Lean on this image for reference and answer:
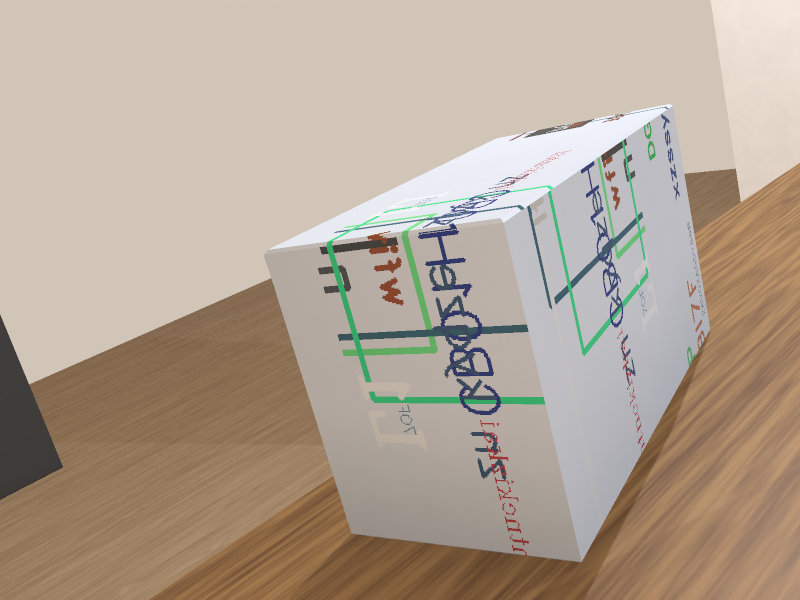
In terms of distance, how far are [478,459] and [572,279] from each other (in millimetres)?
44

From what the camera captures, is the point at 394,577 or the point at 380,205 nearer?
the point at 394,577

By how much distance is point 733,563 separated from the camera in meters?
0.162

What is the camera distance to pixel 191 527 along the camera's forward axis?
2.289m

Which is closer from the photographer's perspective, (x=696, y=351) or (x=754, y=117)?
(x=696, y=351)

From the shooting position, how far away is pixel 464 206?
0.577 ft

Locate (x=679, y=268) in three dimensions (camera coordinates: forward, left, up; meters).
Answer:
(0.248, -0.085, 0.010)

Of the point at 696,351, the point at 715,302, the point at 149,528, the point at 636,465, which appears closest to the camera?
the point at 636,465

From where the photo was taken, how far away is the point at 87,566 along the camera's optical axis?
7.313ft

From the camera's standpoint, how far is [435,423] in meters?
0.180

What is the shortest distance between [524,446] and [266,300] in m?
4.635

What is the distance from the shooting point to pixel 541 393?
0.163m

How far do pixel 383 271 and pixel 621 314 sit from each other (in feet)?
0.220

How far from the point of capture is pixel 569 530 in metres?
0.172

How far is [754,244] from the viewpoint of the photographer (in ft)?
1.145

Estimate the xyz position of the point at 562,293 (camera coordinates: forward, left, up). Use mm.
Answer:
(174, -35, 1)

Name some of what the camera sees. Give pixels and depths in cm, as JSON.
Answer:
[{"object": "box", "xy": [500, 334], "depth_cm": 16.3}]

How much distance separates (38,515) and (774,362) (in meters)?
2.808
